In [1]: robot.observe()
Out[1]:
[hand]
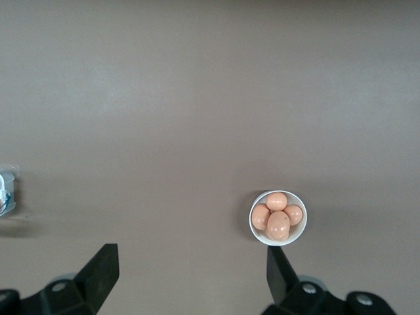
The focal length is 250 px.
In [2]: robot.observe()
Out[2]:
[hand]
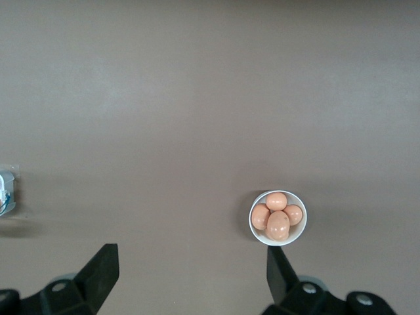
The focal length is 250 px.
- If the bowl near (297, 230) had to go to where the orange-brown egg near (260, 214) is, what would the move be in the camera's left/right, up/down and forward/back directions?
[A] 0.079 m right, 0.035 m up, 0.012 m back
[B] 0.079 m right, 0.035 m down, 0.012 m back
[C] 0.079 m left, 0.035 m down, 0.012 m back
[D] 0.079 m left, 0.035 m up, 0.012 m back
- D
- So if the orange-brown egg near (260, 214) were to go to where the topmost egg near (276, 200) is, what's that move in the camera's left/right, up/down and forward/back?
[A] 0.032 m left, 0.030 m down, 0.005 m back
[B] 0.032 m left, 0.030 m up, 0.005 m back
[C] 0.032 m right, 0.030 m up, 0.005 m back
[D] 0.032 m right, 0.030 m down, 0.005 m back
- C
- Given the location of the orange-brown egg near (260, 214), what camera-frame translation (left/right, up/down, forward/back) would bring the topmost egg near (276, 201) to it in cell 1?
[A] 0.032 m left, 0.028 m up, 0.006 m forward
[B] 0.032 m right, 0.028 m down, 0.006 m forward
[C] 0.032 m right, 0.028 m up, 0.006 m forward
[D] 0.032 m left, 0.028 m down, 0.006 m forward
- D
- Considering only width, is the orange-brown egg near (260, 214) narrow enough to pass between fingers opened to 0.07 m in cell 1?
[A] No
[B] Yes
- B
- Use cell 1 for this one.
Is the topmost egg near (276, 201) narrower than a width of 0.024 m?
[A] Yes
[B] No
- B
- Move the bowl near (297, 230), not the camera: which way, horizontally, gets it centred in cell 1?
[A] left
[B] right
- A
